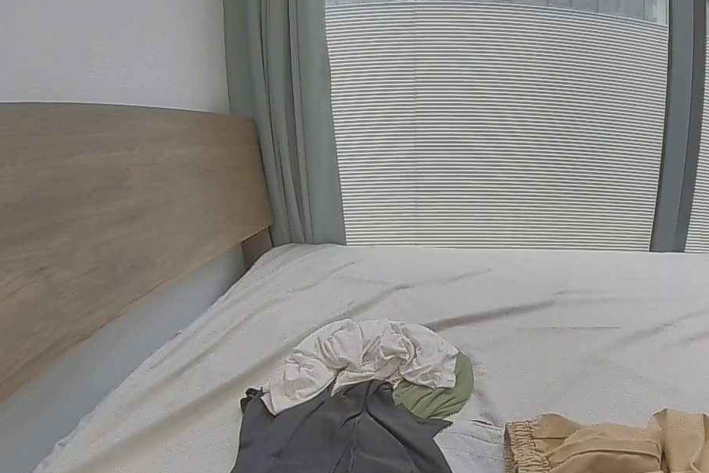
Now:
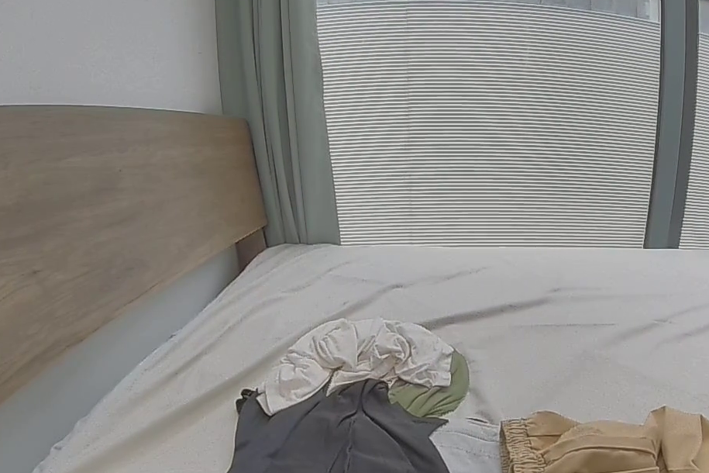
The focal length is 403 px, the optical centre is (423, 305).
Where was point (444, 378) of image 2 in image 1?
[448, 379]
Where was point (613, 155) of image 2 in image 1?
[619, 158]
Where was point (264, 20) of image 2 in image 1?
[272, 20]
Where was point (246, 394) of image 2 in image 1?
[251, 393]
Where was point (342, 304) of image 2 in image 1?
[348, 304]
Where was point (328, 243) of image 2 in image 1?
[334, 243]
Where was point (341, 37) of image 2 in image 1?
[349, 37]
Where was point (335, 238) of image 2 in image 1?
[340, 238]
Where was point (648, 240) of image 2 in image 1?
[654, 244]
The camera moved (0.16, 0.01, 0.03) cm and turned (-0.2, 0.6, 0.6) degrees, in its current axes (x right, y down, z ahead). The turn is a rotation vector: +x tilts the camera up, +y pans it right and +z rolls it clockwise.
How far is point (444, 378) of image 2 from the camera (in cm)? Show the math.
Same point in image 1: (448, 379)
Lens distortion: small
With the camera's turn undone = (448, 379) rotated by (0.2, -0.6, -0.6) degrees = (445, 377)
Shift in x = 445 - 444 = 1 px, too small to triangulate
Depth ~ 62.0 cm
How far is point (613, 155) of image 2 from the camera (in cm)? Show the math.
Same point in image 1: (619, 158)
Lens distortion: too large to triangulate
Depth ~ 147.8 cm
